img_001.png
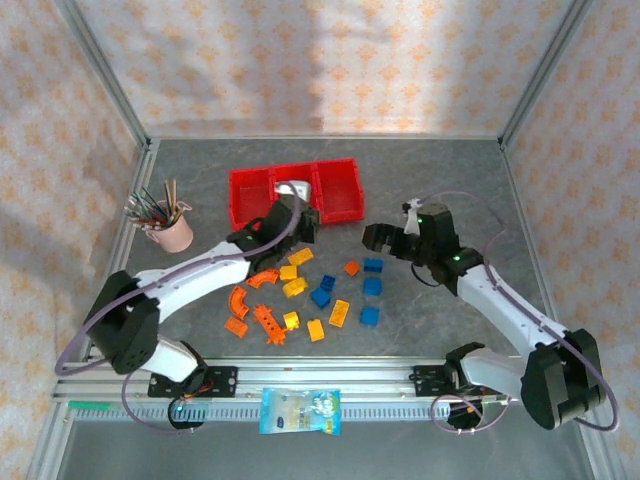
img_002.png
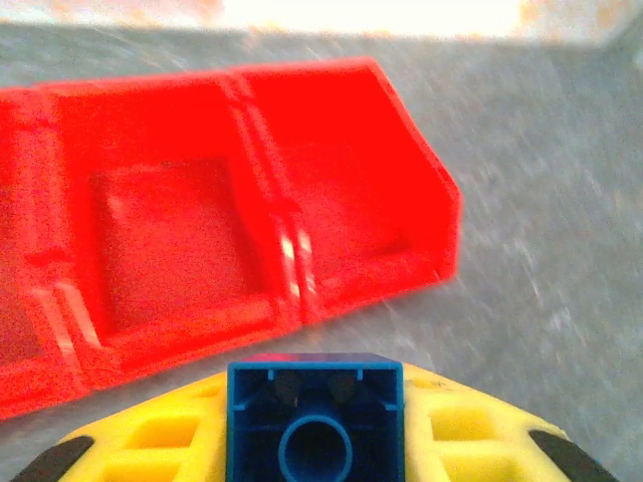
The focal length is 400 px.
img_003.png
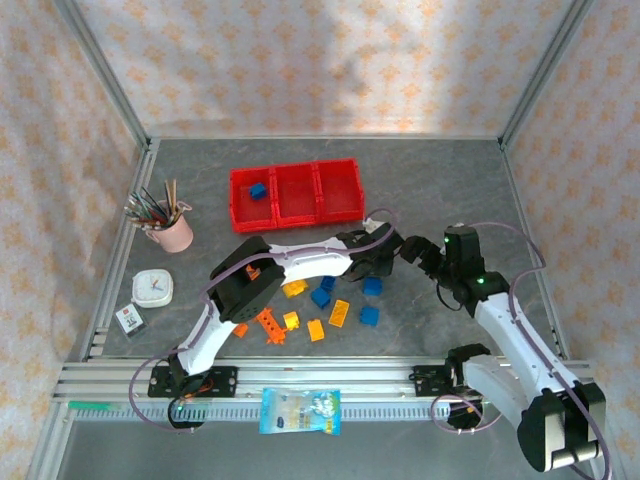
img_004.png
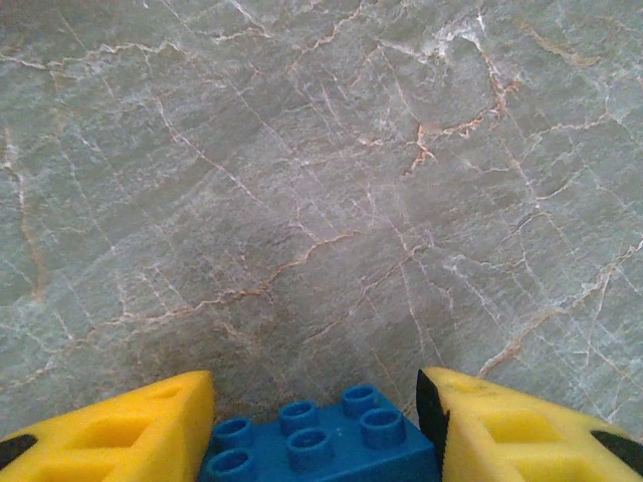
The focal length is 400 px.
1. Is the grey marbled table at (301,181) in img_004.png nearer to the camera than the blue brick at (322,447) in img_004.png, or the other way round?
The blue brick.
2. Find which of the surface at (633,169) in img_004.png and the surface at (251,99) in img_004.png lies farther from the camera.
The surface at (633,169) in img_004.png.
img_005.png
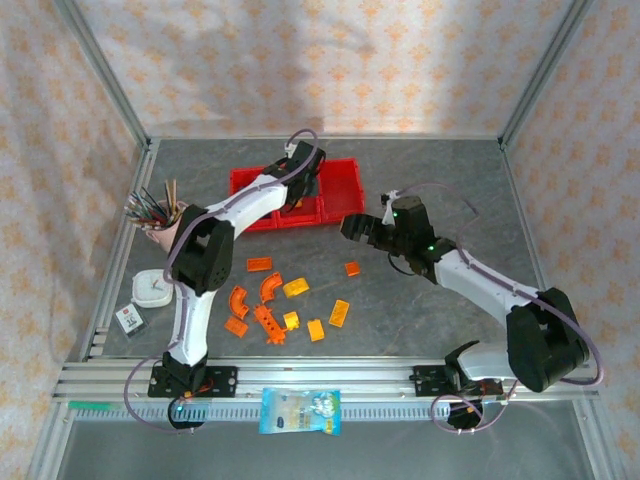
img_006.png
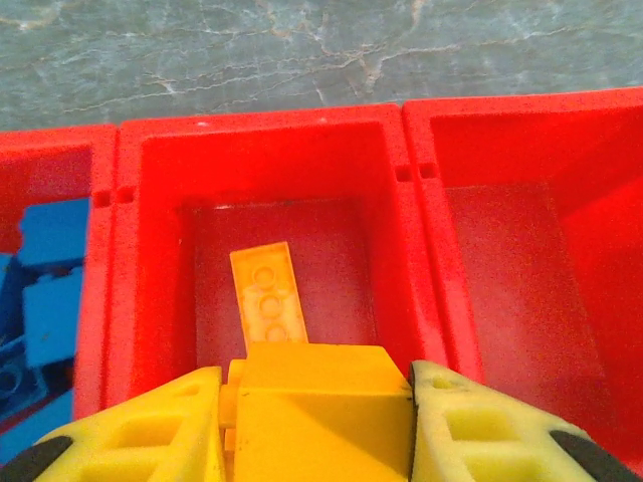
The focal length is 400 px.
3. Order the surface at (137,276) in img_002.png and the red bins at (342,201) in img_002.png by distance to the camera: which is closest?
The surface at (137,276) in img_002.png.
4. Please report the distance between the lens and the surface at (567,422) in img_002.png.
Approximately 11.0 in.
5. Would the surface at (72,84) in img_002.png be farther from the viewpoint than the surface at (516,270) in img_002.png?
No.
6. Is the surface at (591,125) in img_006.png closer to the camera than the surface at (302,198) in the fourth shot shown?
No.
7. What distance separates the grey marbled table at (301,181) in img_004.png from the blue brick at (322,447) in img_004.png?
Approximately 2.6 in.
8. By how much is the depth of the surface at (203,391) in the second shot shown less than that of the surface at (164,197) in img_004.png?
0.9 in.
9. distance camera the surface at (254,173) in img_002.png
Approximately 9.5 in.
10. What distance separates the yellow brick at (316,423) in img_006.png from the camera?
Approximately 3.1 in.
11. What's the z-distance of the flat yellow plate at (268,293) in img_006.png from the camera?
Approximately 8.1 in.
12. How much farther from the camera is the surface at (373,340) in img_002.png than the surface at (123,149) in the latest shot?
4.9 in.
